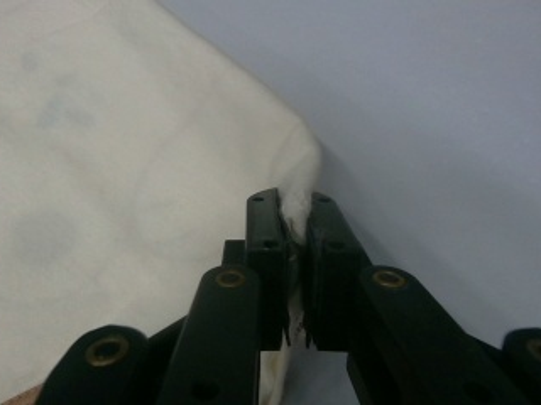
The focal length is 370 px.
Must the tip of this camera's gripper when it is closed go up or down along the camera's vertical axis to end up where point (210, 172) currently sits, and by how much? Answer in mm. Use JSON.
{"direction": "up", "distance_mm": 19}

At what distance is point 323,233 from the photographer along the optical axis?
0.273ft

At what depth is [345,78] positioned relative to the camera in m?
0.144

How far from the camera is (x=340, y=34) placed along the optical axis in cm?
15.2

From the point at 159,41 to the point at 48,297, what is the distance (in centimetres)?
11.1

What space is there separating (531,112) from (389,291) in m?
0.111

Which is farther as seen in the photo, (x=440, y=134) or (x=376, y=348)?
(x=440, y=134)

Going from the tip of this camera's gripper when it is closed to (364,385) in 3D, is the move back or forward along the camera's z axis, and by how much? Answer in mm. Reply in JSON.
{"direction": "back", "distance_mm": 42}

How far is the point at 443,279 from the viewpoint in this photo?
114mm

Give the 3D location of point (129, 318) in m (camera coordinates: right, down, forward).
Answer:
(-0.041, 0.034, 0.104)

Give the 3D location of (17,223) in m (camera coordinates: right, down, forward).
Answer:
(-0.086, 0.007, 0.120)

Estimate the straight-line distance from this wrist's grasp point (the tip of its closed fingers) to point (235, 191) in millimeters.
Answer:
22

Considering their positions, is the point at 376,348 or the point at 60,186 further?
the point at 60,186

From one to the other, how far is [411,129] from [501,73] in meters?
0.045

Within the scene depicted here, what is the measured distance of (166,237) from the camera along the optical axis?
0.117 meters

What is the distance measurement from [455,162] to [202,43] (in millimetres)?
107

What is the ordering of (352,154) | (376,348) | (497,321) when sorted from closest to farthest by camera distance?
(376,348), (497,321), (352,154)

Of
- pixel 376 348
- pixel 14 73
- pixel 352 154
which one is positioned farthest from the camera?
pixel 14 73

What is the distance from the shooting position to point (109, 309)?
0.346ft

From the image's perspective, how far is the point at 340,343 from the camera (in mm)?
79

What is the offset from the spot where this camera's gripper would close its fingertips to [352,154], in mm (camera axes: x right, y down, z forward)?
(26, -25, 18)

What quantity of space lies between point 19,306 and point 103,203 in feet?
0.132

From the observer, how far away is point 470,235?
12.0cm

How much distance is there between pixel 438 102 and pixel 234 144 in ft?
0.255

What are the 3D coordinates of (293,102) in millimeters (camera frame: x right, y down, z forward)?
(8, -37, 134)

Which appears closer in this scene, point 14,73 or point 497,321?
point 497,321

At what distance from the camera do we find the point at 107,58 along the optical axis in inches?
6.08
